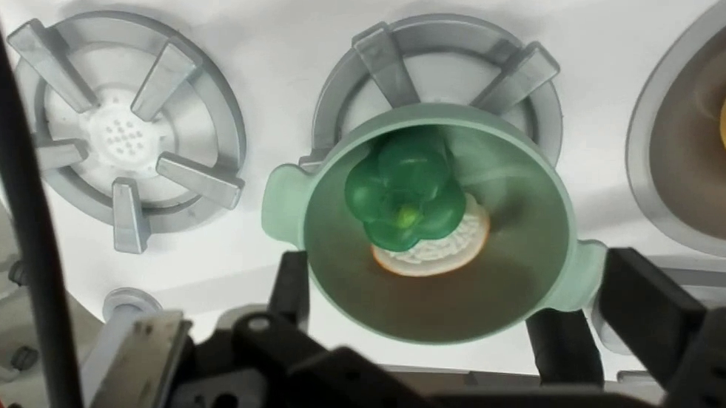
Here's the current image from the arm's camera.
Let me know the depth of the pot at column 443, row 313. Report lengths in cm. Answer in a sentence.
As far as I can tell, the pot at column 443, row 313 is 26.9 cm from the camera.
How far off is the spot at pixel column 360, row 21 from whoever took this picture? Report lengths in cm. Answer in a sentence.
The estimated depth of the spot at pixel column 360, row 21 from the camera is 27.1 cm.
Which is the closer of the two, the sink at column 709, row 201 or the green pepper at column 404, row 187? Answer in a sentence.
Of the sink at column 709, row 201 and the green pepper at column 404, row 187, the lower depth value goes to the green pepper.
What's the spatial distance between the burner at column 388, row 66 and the pot at column 443, row 313? Report lengths in cm. Answer in a sentence.
The burner at column 388, row 66 and the pot at column 443, row 313 sit about 12.3 cm from each other.
Check which of the burner at column 388, row 66 and the spot at pixel column 101, row 296 is farther from the camera. Answer in a sentence.
In this photo, of the burner at column 388, row 66 and the spot at pixel column 101, row 296, the more distant one is the spot at pixel column 101, row 296.
So how far away from us is the spot at pixel column 584, row 316 in this picture? Report lengths in cm. Answer in a sentence.
In this image, the depth of the spot at pixel column 584, row 316 is roughly 33.2 cm.
